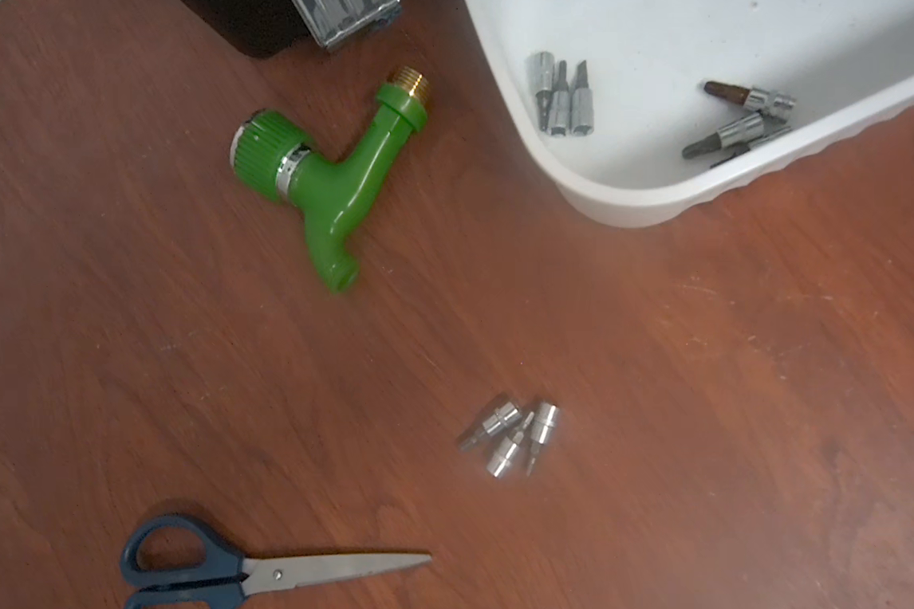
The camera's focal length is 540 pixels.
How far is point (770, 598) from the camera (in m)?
0.232
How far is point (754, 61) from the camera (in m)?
0.248
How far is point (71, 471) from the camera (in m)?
0.315
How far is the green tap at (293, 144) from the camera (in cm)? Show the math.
Physical size ≈ 7.1 cm
Opposite edges: (245, 123), (381, 184)
Size in the image = sqrt((381 - 245)^2 + (184 - 123)^2) = 149 px
Distance = focal length * physical size / size in the image = 540 * 7.1 / 149 = 25.7 cm
